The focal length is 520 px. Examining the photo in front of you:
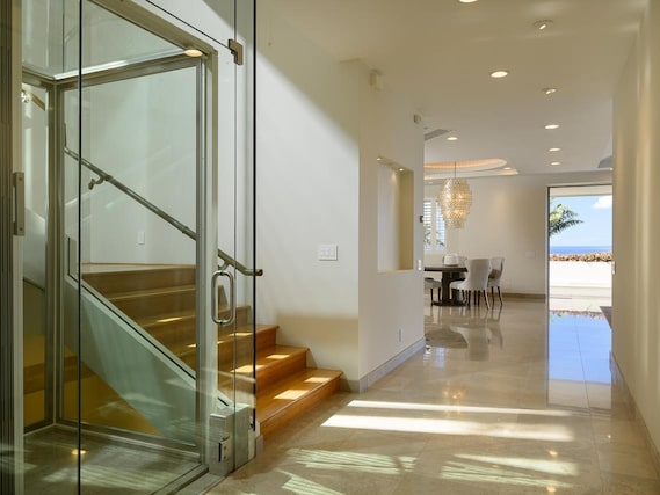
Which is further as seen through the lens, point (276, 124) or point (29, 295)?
point (276, 124)

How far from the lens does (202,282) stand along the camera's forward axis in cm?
277

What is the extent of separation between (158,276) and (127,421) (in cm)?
70

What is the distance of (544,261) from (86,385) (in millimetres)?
11216

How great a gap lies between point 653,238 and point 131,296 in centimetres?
294

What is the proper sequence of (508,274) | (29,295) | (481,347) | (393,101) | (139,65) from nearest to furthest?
(29,295) < (139,65) < (393,101) < (481,347) < (508,274)

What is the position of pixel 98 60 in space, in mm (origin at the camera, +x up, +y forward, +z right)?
(766, 2142, -951)

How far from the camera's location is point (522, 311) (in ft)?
32.2

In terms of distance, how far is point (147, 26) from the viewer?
2464 mm

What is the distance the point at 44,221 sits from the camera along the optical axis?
197 cm

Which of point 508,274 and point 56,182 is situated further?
point 508,274

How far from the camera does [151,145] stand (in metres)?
2.54

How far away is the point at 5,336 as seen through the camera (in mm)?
1856

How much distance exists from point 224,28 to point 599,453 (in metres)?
3.31

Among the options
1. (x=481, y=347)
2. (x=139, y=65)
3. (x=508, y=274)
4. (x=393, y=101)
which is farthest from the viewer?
(x=508, y=274)

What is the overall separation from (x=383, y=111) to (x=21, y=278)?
368 cm

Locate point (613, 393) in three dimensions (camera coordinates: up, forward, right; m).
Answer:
(-1.25, 4.46, 2.42)

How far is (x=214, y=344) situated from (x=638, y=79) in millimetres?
3405

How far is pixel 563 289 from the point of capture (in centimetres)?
1542

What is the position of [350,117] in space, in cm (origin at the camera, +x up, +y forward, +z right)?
(108, 436, 17)

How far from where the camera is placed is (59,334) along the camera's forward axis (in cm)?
204

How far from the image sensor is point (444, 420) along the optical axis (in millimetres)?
3769

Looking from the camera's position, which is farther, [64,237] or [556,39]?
[556,39]
